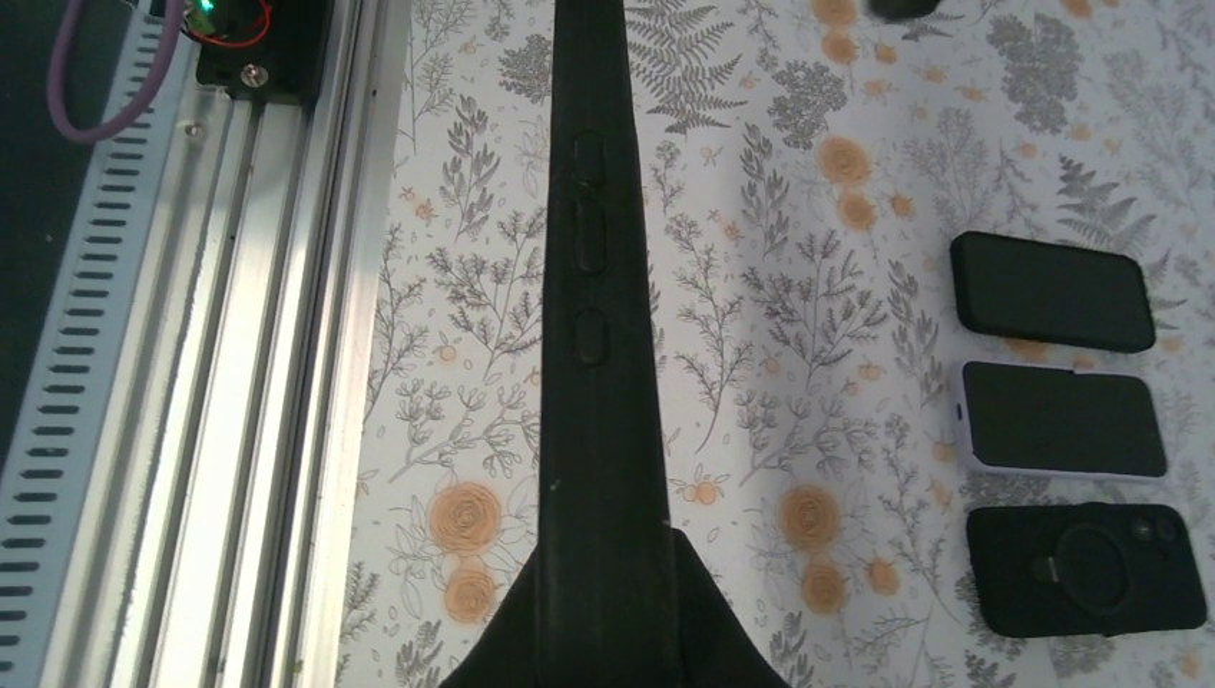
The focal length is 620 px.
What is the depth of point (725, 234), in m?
0.420
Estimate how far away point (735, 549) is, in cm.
36.0
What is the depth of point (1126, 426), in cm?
41.0
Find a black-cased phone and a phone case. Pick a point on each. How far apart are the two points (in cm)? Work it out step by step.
Black-cased phone: at (1086, 569), depth ~ 37.9 cm
Phone case: at (963, 440), depth ~ 39.6 cm
Gap across the image ~ 10.4 cm
Depth gap = 39.6 - 37.9 = 1.7 cm
Distance = sqrt(gap across the image**2 + depth gap**2) = sqrt(10.4**2 + 1.7**2) = 10.5 cm
